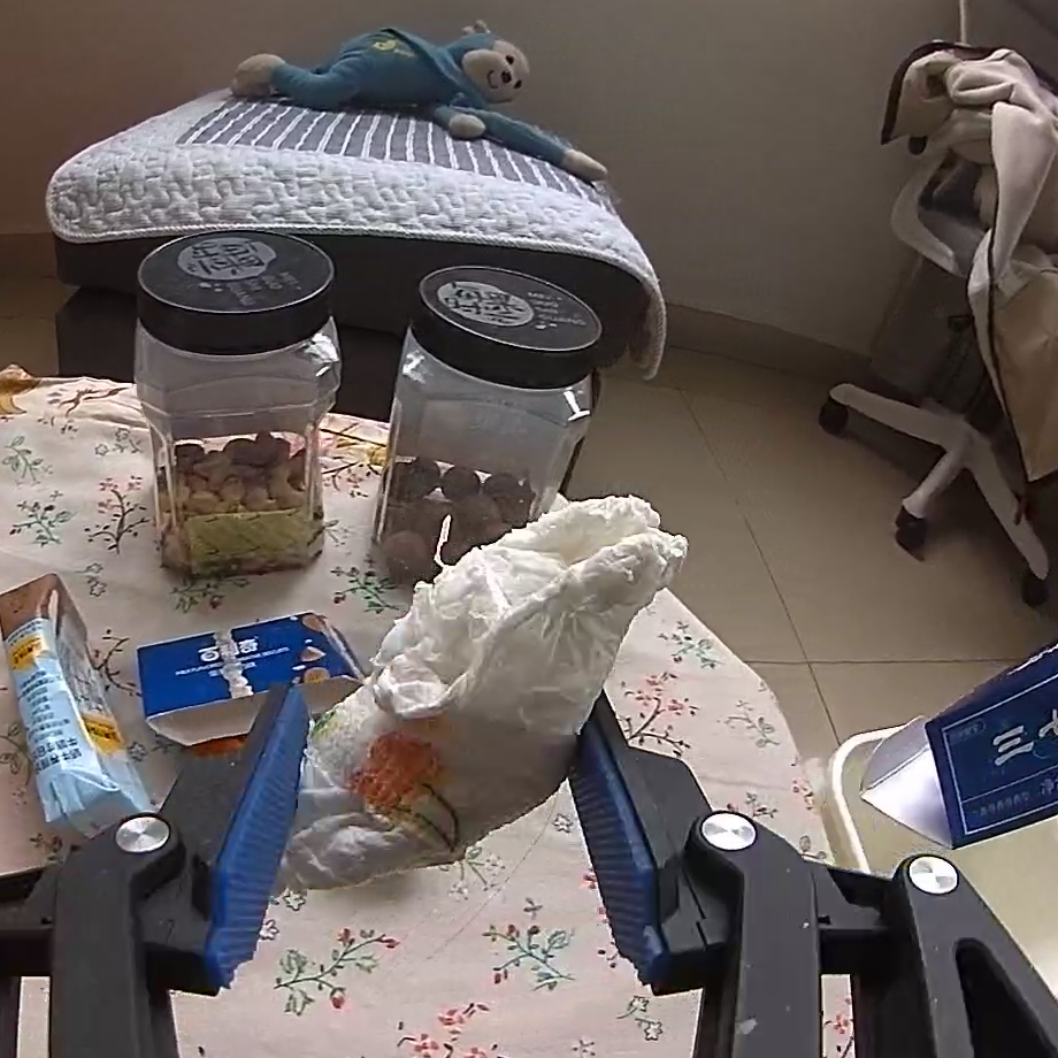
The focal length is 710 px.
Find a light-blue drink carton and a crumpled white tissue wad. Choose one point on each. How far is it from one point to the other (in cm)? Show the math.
Light-blue drink carton: pixel (63, 697), depth ≈ 25.0 cm
Crumpled white tissue wad: pixel (508, 672), depth ≈ 10.7 cm
Offset in the image plane ≈ 16.6 cm
Depth offset = 25.0 - 10.7 = 14.3 cm
Straight-line distance = sqrt(offset in the image plane^2 + depth offset^2) = sqrt(16.6^2 + 14.3^2) = 21.9 cm
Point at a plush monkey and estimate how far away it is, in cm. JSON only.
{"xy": [403, 74], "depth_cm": 74.1}
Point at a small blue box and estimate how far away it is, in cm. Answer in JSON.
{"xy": [244, 672], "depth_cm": 30.4}
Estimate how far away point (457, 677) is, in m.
0.11
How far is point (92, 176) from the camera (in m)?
0.55
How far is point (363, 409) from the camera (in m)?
0.69
